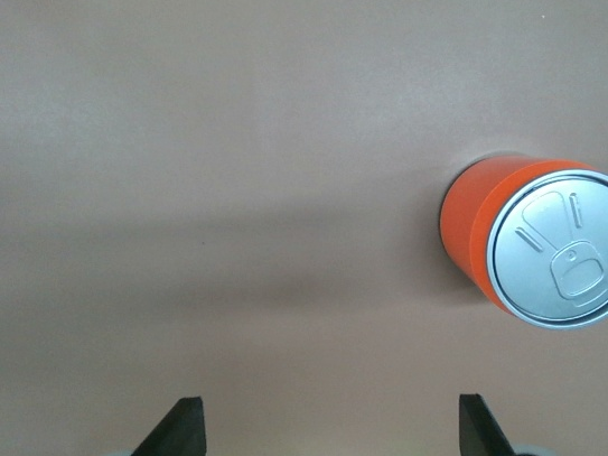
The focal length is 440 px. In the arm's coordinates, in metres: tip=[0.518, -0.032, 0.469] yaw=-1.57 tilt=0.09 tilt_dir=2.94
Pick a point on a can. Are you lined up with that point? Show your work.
Can: at (549, 235)
Where the gripper would land: (356, 217)
Gap right in the image ≈ 0.194 m
Gap up in the image ≈ 0.011 m (measured in the arm's xy plane; from this camera angle, the point appears below the landing spot)
Image right, in the arm's axes = (cos(yaw), sin(yaw)) = (cos(-1.57), sin(-1.57)) = (0.001, -1.000)
Image up, in the arm's axes = (-sin(yaw), cos(yaw)) = (1.000, 0.001)
Move = gap right × image right + gap up × image up = 0.194 × (0.001, -1.000) + 0.011 × (1.000, 0.001) = (0.011, -0.194) m
Target = tip + move = (0.518, -0.032) + (0.011, -0.194) = (0.529, -0.226) m
Distance to move = √(0.011² + (-0.194)²) = 0.194 m
Lined up (within 0.02 m)? 0.194 ≥ 0.02, so no
